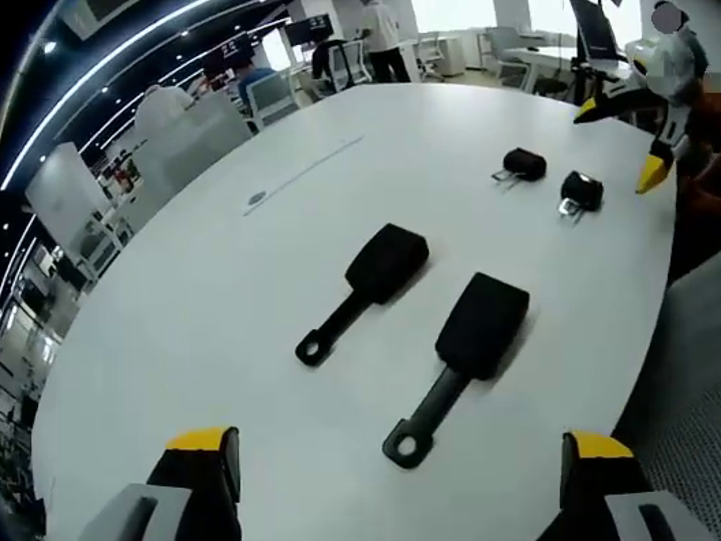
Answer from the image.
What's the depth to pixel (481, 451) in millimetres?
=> Approximately 151 mm.
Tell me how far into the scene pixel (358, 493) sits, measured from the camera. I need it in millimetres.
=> That's 156 mm.
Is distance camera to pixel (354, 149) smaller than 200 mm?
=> Nope
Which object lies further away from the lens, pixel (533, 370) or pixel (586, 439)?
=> I'd go with pixel (533, 370).
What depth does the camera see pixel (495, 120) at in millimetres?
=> I'd estimate 420 mm.
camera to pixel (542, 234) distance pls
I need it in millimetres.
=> The camera is 244 mm from pixel (542, 234).
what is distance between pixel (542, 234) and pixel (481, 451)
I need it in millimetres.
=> Just about 209 mm.
